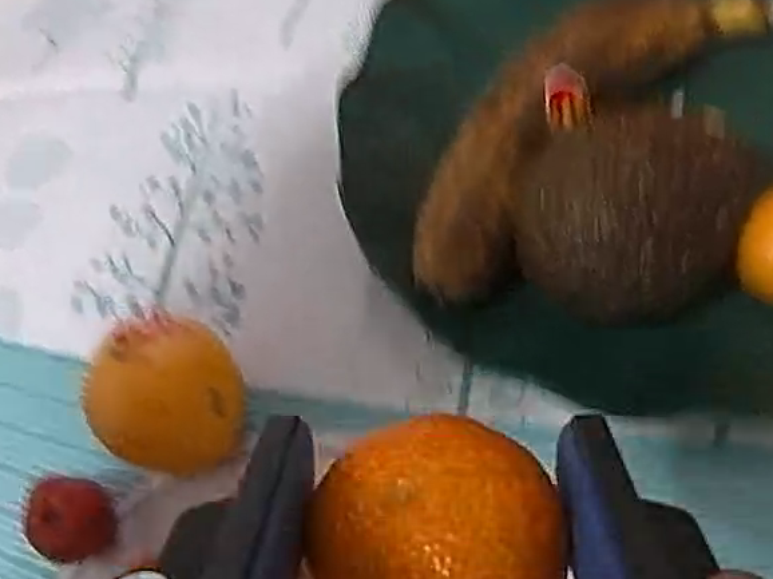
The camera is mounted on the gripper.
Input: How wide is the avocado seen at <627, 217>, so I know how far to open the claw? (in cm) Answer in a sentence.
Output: The span of the avocado seen at <627, 217> from edge to edge is 6.4 cm.
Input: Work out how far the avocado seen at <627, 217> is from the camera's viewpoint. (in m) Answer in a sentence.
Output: The camera is separated from the avocado seen at <627, 217> by 0.213 m.
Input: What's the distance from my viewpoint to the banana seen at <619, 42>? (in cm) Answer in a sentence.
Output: Measured from the camera, the banana seen at <619, 42> is 26.7 cm away.
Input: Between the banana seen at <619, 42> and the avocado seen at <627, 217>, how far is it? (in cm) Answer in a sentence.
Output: The banana seen at <619, 42> lies at a distance from the avocado seen at <627, 217> of about 8.1 cm.
